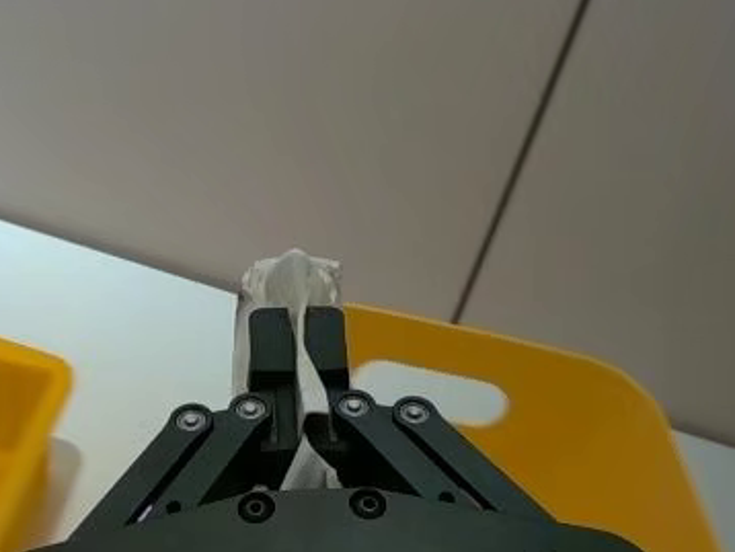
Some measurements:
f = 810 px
which of the point at (83, 72) and the point at (567, 317) does the camera see from farther away
Options: the point at (83, 72) | the point at (567, 317)
the point at (567, 317)
100 centimetres: is the point at (341, 19) farther than that from the camera?
Options: Yes | No
No
Roughly how far is the point at (327, 208) from the point at (83, 72) in the actual scene?
Options: 30.2 centimetres | 17.4 centimetres
17.4 centimetres
Straight-line distance, the point at (126, 37) to the point at (674, 353)?
Options: 142.7 centimetres | 40.1 centimetres | 75.6 centimetres | 269.1 centimetres
40.1 centimetres
How do the point at (327, 208) and the point at (179, 7) compare, which is closer to the camera?
Options: the point at (179, 7) | the point at (327, 208)
the point at (179, 7)
Give an estimate of the distance between the point at (567, 317) and the point at (341, 19).
Options: 24.6 centimetres | 8.7 centimetres | 41.3 centimetres | 14.6 centimetres
24.6 centimetres
The point at (674, 353) nearer to the lens than the point at (126, 37)?
Options: No | Yes
No
